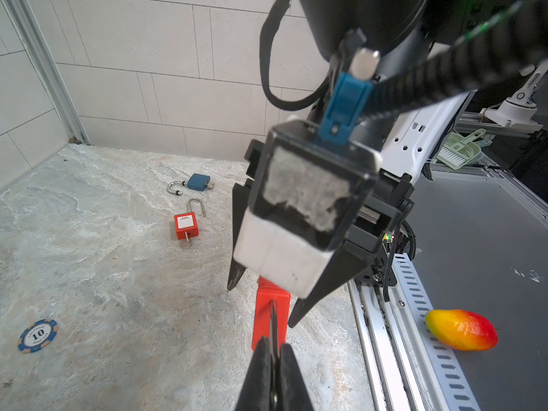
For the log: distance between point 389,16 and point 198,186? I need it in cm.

around 48.9 cm

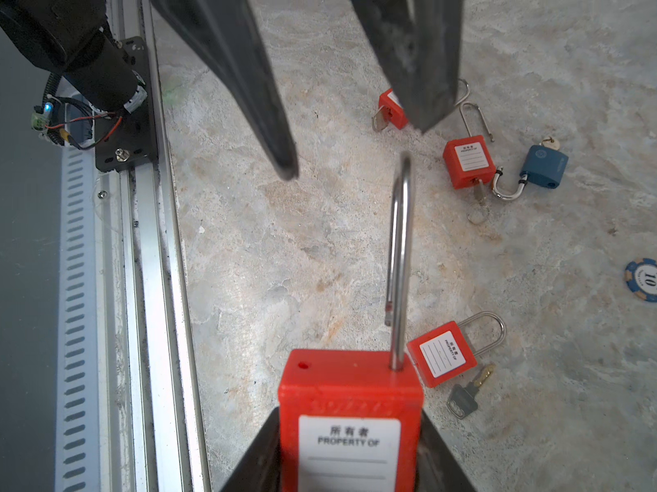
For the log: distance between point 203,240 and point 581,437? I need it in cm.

around 39.4 cm

